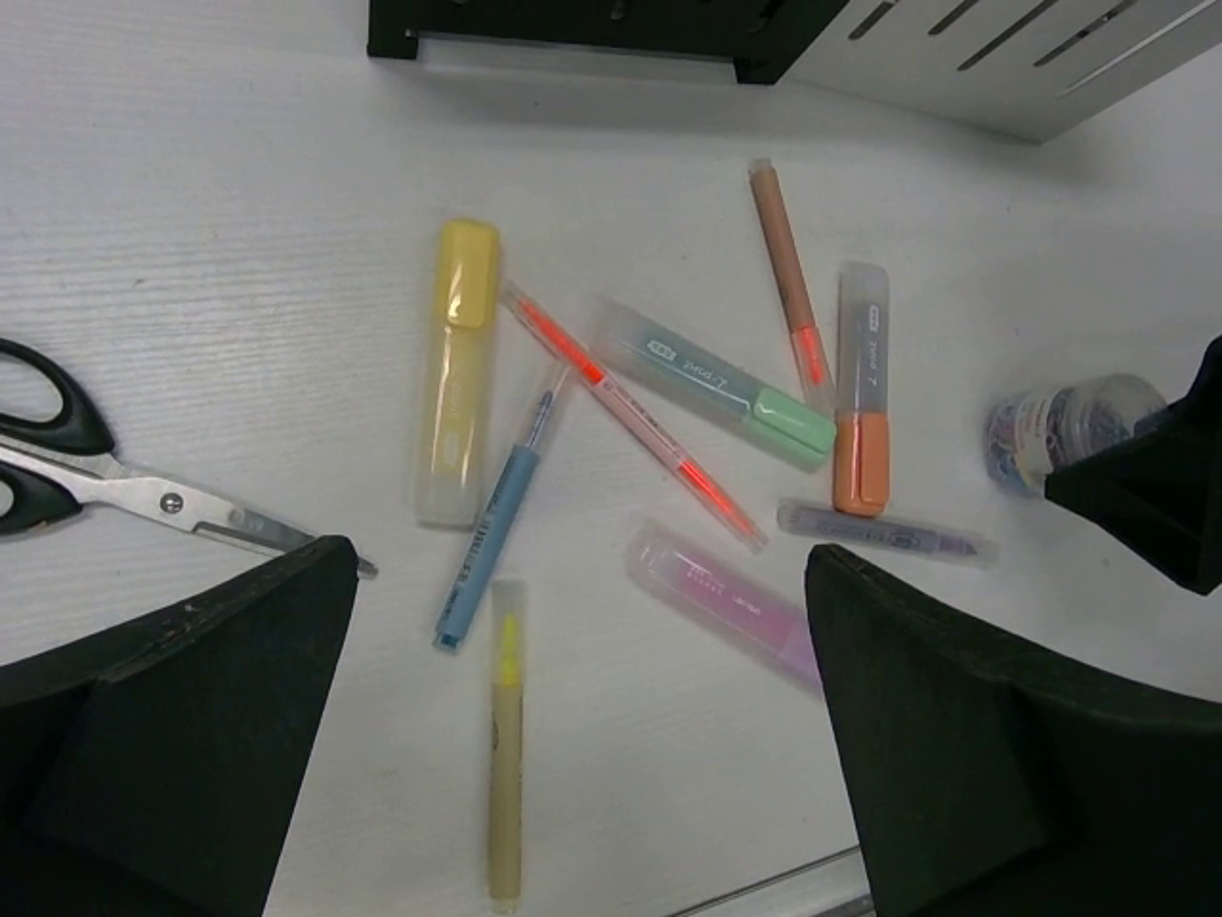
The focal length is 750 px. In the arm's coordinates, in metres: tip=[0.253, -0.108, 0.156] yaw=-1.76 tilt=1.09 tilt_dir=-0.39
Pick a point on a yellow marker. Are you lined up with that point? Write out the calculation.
Yellow marker: at (447, 469)
Spot straight below the gripper: (461, 573)
Gap right in the picture ≈ -0.006 m
Gap up in the picture ≈ 0.038 m
Picture right, in the arm's axes = (cos(yaw), sin(yaw)) = (cos(-1.76), sin(-1.76)) = (-0.188, -0.982)
Picture up, in the arm's axes = (-sin(yaw), cos(yaw)) = (0.982, -0.188)
Move = gap right × picture right + gap up × picture up = -0.006 × (-0.188, -0.982) + 0.038 × (0.982, -0.188) = (0.038, -0.001) m
Goal = tip + move = (0.253, -0.108) + (0.038, -0.001) = (0.291, -0.109) m
Distance to move = √(0.038² + (-0.001)²) = 0.038 m
Lined up (within 0.02 m)? 0.038 ≥ 0.02, so no
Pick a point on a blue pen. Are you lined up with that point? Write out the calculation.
Blue pen: at (503, 507)
Spot straight below the gripper: (461, 573)
Gap right in the picture ≈ 0.015 m
Gap up in the picture ≈ 0.025 m
Picture right, in the arm's axes = (cos(yaw), sin(yaw)) = (cos(-1.76), sin(-1.76)) = (-0.188, -0.982)
Picture up, in the arm's axes = (-sin(yaw), cos(yaw)) = (0.982, -0.188)
Move = gap right × picture right + gap up × picture up = 0.015 × (-0.188, -0.982) + 0.025 × (0.982, -0.188) = (0.022, -0.019) m
Goal = tip + move = (0.253, -0.108) + (0.022, -0.019) = (0.275, -0.127) m
Distance to move = √(0.022² + (-0.019)²) = 0.029 m
Lined up (within 0.02 m)? 0.029 ≥ 0.02, so no
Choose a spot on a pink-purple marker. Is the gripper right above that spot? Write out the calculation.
Pink-purple marker: at (676, 572)
Spot straight below the gripper: (461, 573)
Gap right in the picture ≈ 0.085 m
Gap up in the picture ≈ 0.001 m
Picture right, in the arm's axes = (cos(yaw), sin(yaw)) = (cos(-1.76), sin(-1.76)) = (-0.188, -0.982)
Picture up, in the arm's axes = (-sin(yaw), cos(yaw)) = (0.982, -0.188)
Move = gap right × picture right + gap up × picture up = 0.085 × (-0.188, -0.982) + 0.001 × (0.982, -0.188) = (-0.015, -0.084) m
Goal = tip + move = (0.253, -0.108) + (-0.015, -0.084) = (0.238, -0.192) m
Distance to move = √((-0.015)² + (-0.084)²) = 0.085 m
Lined up (within 0.02 m)? 0.085 ≥ 0.02, so no
